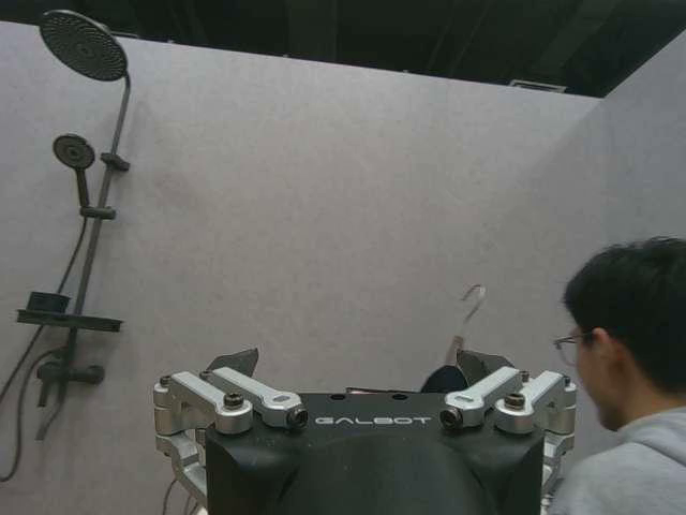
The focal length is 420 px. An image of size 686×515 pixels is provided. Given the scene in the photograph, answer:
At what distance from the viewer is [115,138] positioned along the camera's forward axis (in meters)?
1.468

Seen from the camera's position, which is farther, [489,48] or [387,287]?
[489,48]

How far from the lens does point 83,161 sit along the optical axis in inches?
51.77

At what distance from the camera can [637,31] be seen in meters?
3.711

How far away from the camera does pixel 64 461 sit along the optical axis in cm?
131.4

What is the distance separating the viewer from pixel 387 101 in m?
1.628

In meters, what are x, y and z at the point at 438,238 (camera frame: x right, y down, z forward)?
(0.366, -0.077, 1.536)

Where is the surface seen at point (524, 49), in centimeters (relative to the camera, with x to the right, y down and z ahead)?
(180.0, -202.9, 403.7)

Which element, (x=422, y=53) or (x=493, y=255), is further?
(x=422, y=53)

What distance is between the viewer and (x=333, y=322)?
1.455m

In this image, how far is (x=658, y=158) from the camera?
137.3 cm

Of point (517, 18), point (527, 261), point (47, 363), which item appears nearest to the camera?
point (47, 363)

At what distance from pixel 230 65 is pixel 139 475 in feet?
4.850

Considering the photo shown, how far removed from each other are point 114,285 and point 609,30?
471.0 cm

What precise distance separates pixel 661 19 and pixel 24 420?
16.230ft

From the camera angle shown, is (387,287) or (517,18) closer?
(387,287)

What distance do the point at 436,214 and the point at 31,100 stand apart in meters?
1.551

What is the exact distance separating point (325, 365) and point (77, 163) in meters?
1.027

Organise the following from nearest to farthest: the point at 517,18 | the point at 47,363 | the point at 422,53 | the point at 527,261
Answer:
the point at 47,363 → the point at 527,261 → the point at 517,18 → the point at 422,53

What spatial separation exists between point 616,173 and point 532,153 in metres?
0.307

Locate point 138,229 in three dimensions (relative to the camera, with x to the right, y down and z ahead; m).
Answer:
(-0.701, -0.108, 1.472)

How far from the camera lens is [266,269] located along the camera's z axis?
147.4 centimetres

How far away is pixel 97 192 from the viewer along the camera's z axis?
4.871 feet
